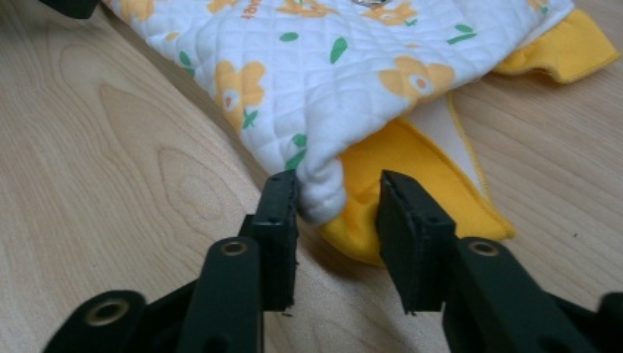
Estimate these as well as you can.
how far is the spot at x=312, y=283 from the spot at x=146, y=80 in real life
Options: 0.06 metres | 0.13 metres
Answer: 0.13 metres
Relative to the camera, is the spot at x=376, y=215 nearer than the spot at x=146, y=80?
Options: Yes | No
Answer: Yes
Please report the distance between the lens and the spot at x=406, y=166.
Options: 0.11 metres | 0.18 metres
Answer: 0.11 metres
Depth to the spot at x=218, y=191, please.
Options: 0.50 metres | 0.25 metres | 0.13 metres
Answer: 0.13 metres
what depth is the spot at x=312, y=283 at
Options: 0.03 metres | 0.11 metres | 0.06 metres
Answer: 0.11 metres
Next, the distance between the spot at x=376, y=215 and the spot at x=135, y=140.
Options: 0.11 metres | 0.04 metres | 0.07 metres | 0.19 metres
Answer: 0.11 metres
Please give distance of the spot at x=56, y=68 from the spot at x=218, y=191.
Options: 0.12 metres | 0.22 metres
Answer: 0.12 metres
